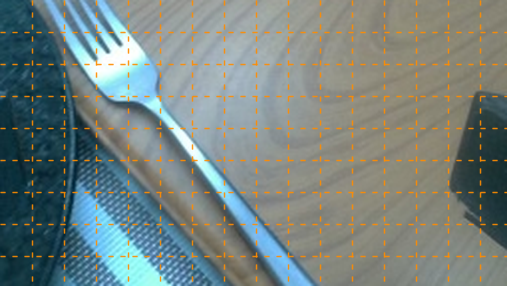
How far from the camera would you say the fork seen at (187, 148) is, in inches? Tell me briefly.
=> 6.0 in from the camera.
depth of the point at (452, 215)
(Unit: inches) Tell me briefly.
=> Approximately 6.9 in.
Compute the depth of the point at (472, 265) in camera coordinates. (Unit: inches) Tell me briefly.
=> Roughly 6.7 in.
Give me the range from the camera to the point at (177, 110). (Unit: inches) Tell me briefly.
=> Depth: 6.3 in.
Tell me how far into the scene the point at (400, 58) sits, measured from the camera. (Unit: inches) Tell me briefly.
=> The point at (400, 58) sits about 7.9 in away.
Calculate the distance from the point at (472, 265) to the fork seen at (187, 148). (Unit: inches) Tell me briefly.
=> 4.6 in
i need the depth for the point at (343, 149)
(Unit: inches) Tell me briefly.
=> Depth: 6.8 in.
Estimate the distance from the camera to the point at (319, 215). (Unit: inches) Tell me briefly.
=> Close to 6.3 in.
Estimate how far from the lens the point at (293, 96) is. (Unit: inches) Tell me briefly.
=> Roughly 7.0 in from the viewpoint.
